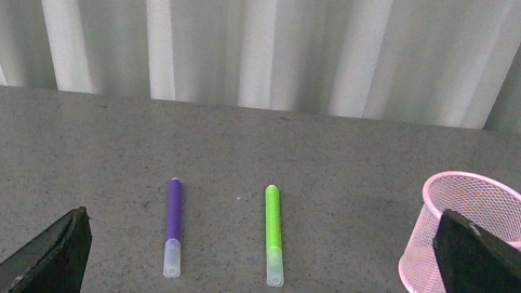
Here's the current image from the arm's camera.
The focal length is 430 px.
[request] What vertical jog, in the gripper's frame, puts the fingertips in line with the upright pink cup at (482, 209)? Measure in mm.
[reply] The gripper should go 185mm down.
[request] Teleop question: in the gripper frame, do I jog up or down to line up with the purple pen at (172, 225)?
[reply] You'd move down.
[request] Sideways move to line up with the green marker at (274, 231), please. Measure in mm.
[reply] 48mm to the right, approximately.
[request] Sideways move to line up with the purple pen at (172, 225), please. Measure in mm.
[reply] 55mm to the left, approximately.
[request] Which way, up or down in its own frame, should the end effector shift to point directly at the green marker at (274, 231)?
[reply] The gripper should go down.
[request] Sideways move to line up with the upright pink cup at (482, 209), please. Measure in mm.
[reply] 233mm to the right, approximately.
